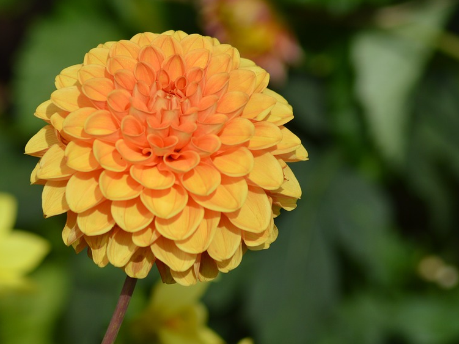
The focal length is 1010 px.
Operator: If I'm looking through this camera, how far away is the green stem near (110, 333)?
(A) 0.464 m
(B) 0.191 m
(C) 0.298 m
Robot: (C) 0.298 m
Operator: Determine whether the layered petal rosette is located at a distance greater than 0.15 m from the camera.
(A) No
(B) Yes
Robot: (B) Yes
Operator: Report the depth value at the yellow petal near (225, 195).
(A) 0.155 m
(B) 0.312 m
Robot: (B) 0.312 m
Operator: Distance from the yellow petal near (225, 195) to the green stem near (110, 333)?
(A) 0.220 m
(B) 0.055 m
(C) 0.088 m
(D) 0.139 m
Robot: (B) 0.055 m
